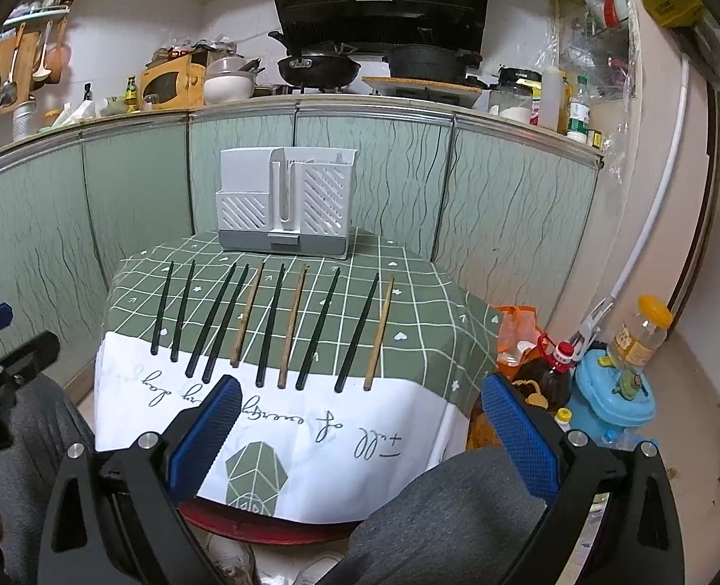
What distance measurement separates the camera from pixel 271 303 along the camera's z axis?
38.2 cm

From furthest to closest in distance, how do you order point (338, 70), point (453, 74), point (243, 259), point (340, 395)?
1. point (338, 70)
2. point (453, 74)
3. point (243, 259)
4. point (340, 395)

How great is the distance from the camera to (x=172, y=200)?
89.1cm

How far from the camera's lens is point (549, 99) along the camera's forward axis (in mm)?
596

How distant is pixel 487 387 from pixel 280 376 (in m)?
0.217

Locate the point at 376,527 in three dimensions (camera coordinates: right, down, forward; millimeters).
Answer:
(13, 181, 178)

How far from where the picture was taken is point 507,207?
717mm

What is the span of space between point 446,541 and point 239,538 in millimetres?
250

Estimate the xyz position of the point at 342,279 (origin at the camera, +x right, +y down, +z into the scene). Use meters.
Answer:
(-0.027, -0.019, 0.451)

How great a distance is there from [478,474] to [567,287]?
2.636ft

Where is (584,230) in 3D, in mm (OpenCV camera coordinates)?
(650, -182, 677)

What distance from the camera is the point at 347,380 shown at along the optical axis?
0.928ft

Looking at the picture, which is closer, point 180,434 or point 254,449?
point 180,434

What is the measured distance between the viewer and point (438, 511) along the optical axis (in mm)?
163

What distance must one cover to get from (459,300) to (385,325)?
0.134 m

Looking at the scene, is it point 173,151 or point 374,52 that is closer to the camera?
point 173,151

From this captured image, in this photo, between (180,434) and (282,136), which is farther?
(282,136)

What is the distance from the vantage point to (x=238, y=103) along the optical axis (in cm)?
76.0

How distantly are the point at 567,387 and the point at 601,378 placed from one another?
13.9cm

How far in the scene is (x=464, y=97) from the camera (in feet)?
2.778

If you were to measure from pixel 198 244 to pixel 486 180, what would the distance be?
703 millimetres

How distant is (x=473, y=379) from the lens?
0.394 meters

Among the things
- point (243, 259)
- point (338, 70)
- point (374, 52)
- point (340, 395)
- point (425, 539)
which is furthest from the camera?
point (374, 52)
